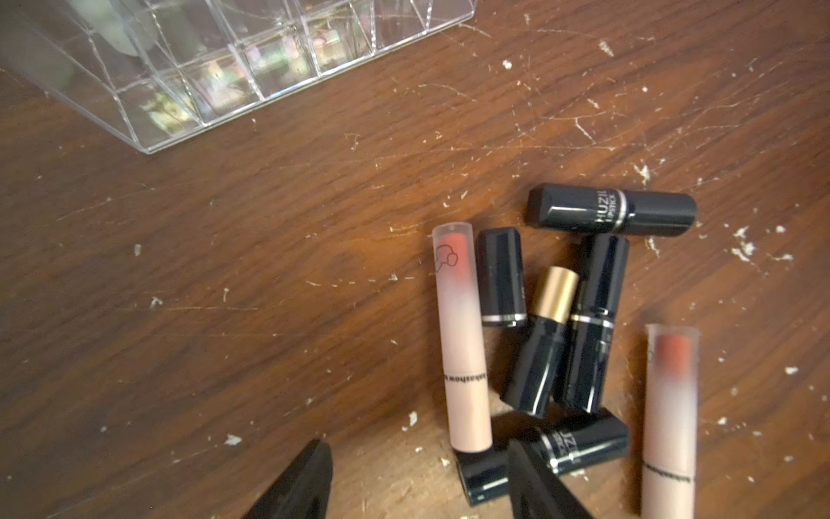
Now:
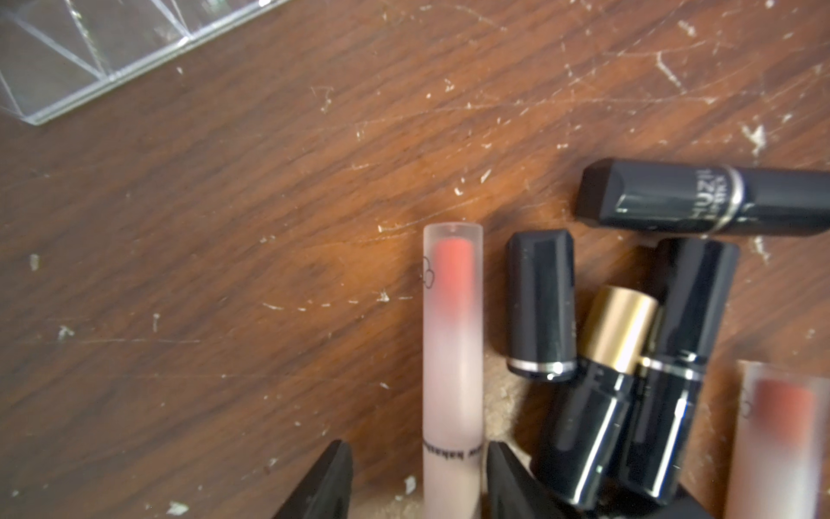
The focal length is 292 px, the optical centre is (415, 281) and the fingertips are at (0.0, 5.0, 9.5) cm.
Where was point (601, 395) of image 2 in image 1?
[546, 338]
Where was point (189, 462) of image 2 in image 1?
[245, 402]
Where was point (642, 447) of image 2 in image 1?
[576, 378]
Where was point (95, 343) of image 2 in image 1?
[178, 310]
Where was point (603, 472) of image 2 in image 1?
[551, 394]
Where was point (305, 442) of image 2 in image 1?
[334, 385]
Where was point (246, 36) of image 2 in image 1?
[301, 99]
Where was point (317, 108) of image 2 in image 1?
[348, 147]
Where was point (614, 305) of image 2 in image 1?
[552, 278]
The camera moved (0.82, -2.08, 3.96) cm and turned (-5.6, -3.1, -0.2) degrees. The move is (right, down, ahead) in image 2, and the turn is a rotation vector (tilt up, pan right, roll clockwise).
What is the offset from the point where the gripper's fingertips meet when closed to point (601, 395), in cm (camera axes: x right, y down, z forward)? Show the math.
In image 1: (546, 338)
Lens distortion: small
Without the rotation = (546, 338) rotated by (5.6, 3.1, 0.2) degrees = (563, 310)
Shift in y = 310 − 395 = -85 px
Pixels from centre = 310 − 281 = 29 px
Depth = (focal length × move down − pixels from centre × move ahead) / shift = (292 × (-2.08) − 29 × 3.96) / (-85) = (-607.36 − 114.84) / (-85) = -722.2 / (-85) = 8.5 cm
Right of the camera ≈ 5.4 cm
Down from the camera ≈ 3.1 cm
Offset = (right, down, depth) − fingertips = (5.4, 3.1, 8.5) − (0.0, 5.0, 9.5) = (5.4, -1.9, -1.0) cm
Between the fingers? no
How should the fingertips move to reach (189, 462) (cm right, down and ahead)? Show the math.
In image 1: (245, 402)
Lens distortion: small
Without the rotation = (245, 402) rotated by (5.6, 3.1, 0.2) degrees = (270, 366)
Shift in y = 366 − 462 = -96 px
Pixels from centre = 366 − 281 = 85 px
Depth = (focal length × move down − pixels from centre × move ahead) / shift = (292 × (-2.08) − 85 × 3.96) / (-96) = (-607.36 − 336.6) / (-96) = -943.96 / (-96) = 9.8 cm
Right of the camera ≈ -7.6 cm
Down from the camera ≈ 5.7 cm
Offset = (right, down, depth) − fingertips = (-7.6, 5.7, 9.8) − (0.0, 5.0, 9.5) = (-7.6, 0.7, 0.3) cm
Between the fingers? no
